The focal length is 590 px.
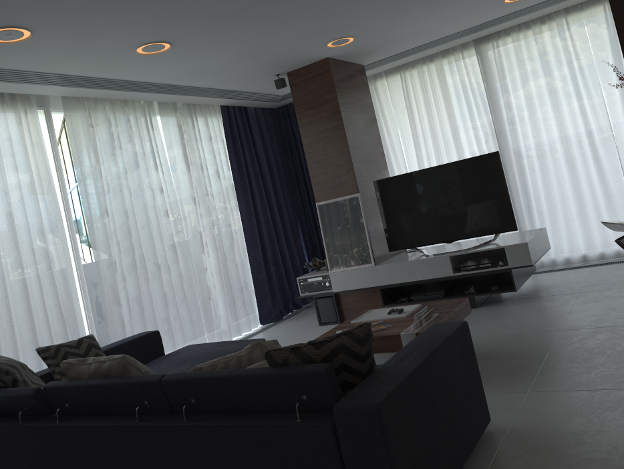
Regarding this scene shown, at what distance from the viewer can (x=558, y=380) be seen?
3155 mm

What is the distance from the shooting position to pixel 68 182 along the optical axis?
5.17m

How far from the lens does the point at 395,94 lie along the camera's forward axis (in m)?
6.85

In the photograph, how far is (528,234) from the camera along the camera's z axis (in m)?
5.33

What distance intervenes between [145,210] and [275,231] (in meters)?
2.05

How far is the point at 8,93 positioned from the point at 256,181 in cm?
304

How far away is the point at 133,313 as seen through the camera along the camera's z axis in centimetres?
533

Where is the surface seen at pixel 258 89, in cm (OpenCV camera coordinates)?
(-58, -157, 629)

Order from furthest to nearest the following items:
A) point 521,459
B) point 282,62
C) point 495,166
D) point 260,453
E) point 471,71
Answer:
1. point 471,71
2. point 282,62
3. point 495,166
4. point 521,459
5. point 260,453

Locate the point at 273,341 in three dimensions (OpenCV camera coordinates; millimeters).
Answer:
(-165, 456, 2592)

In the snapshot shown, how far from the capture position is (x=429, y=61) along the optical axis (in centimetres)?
661

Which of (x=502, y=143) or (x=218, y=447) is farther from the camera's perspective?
(x=502, y=143)

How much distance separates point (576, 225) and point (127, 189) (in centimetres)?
448

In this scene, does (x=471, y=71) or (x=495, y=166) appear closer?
(x=495, y=166)

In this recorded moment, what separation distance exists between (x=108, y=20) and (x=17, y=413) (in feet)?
7.44

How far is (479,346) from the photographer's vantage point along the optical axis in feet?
13.4

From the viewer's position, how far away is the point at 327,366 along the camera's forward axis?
6.92ft

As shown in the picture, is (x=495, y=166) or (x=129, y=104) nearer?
(x=495, y=166)

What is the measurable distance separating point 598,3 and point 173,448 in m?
5.58

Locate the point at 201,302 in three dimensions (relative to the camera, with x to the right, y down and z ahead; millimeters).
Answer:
(-1112, 678, 6029)

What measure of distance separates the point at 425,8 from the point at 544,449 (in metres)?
3.50

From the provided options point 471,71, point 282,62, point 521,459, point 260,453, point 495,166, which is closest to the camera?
point 260,453

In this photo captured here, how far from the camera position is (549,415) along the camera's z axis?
276 cm
